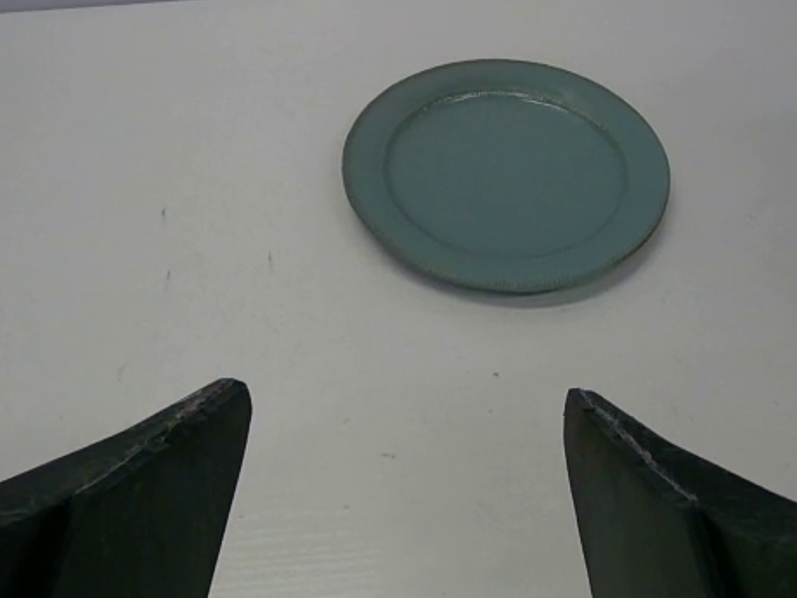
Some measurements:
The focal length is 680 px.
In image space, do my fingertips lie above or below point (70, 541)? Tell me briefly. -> In the picture, the fingertips are above point (70, 541).
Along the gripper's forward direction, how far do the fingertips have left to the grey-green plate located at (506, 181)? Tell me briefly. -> 28.7 cm.
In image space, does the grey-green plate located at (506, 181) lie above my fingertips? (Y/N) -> Y.
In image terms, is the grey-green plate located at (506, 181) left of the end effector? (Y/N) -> N
